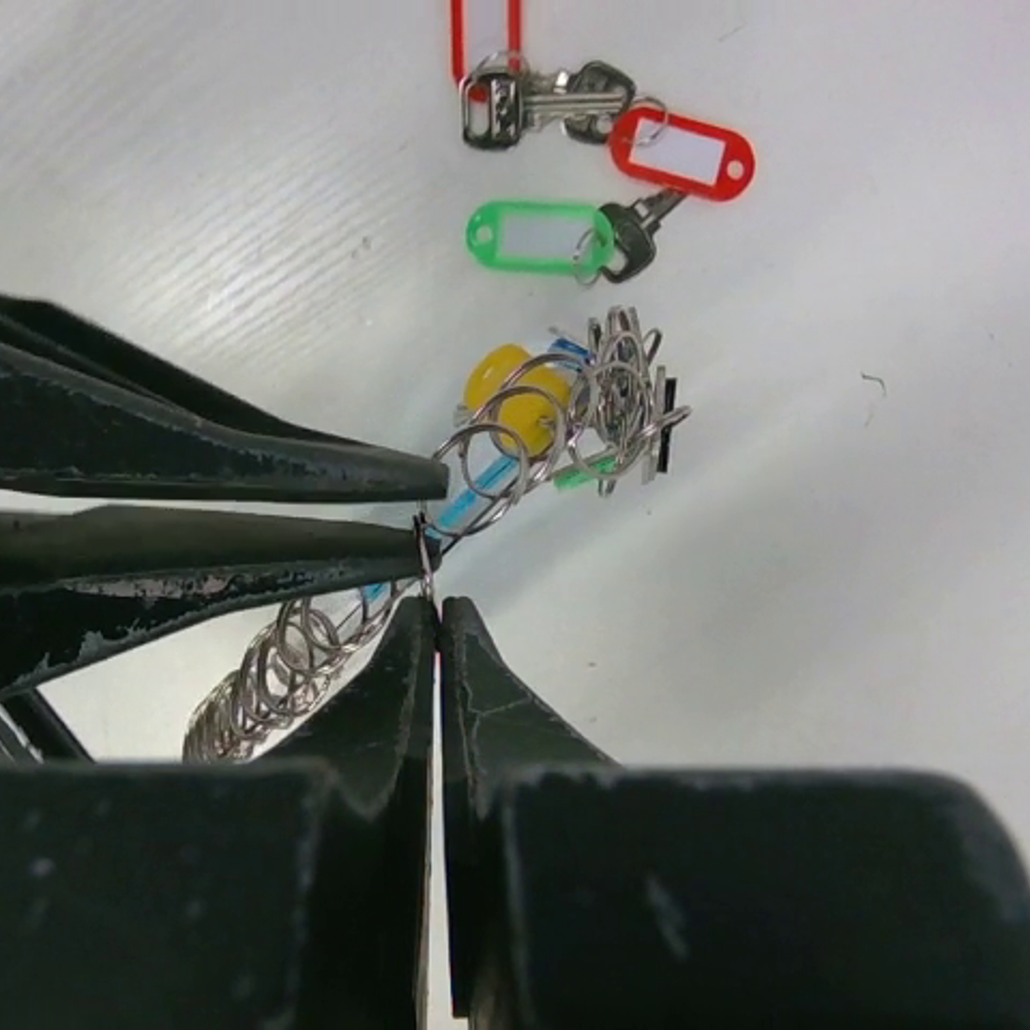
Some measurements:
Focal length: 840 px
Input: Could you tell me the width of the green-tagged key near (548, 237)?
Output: 0.023 meters or so.
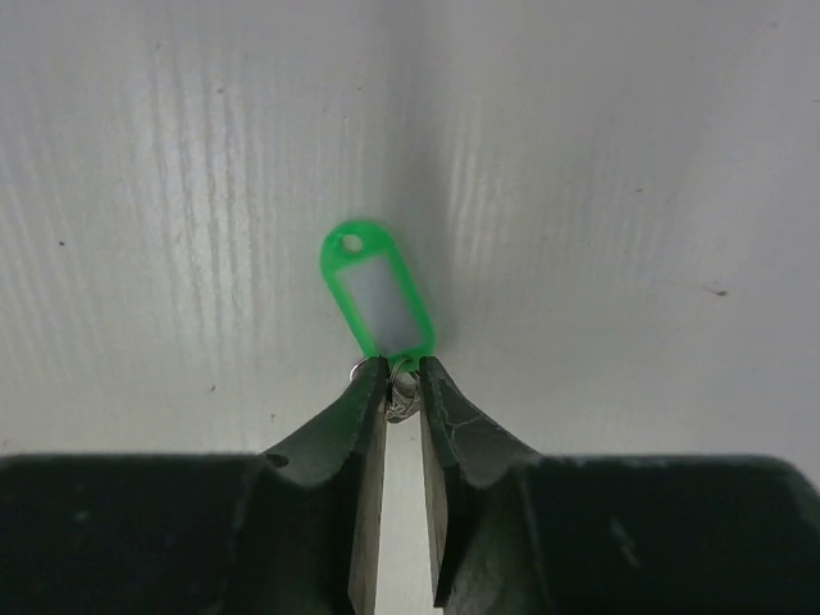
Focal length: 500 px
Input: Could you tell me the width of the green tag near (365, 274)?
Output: 0.022 meters or so.
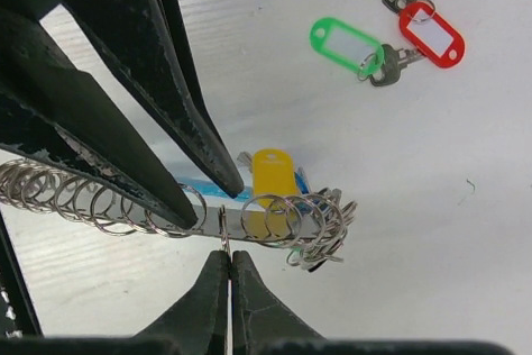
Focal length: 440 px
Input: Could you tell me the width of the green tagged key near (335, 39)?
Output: 0.022 meters or so.
